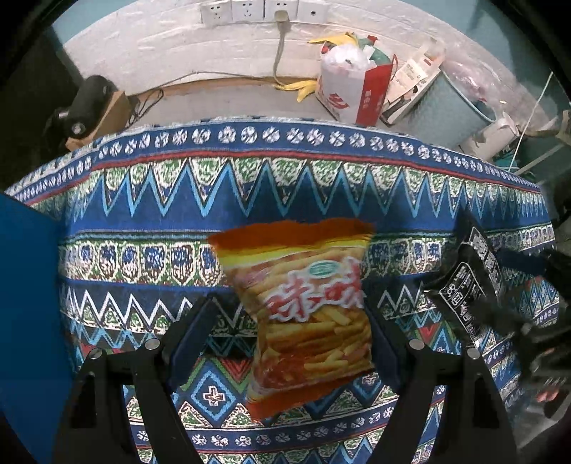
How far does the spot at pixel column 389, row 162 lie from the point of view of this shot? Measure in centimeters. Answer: Around 13.4 cm.
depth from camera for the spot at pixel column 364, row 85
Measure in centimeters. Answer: It's about 37.9 cm away.
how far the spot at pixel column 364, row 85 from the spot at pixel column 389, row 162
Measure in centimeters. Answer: Around 40.1 cm, point to point.
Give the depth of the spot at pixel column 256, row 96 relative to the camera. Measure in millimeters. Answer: Around 595 mm.
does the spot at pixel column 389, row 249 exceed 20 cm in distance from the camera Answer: No
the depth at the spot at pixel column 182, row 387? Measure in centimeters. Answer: Maybe 10.4 cm.
